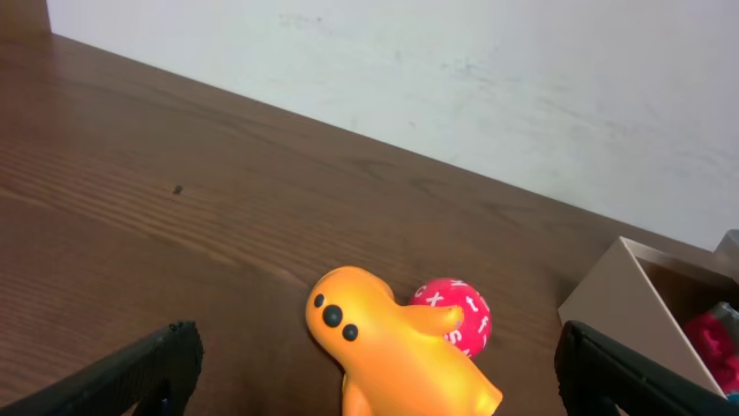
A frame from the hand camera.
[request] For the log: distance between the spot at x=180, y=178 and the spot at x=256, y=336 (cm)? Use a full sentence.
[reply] The segment joining the spot at x=180, y=178 and the spot at x=256, y=336 has a length of 20.3 cm.
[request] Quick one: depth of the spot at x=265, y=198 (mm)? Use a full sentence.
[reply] The range from the camera to the spot at x=265, y=198 is 397 mm.
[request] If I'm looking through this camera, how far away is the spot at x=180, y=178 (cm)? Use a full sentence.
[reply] The distance from the camera to the spot at x=180, y=178 is 38.0 cm.
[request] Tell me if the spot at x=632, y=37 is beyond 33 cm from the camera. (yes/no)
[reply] Yes
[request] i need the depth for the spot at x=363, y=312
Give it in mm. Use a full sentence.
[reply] The depth of the spot at x=363, y=312 is 233 mm.
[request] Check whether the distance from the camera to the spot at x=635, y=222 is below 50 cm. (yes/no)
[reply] No
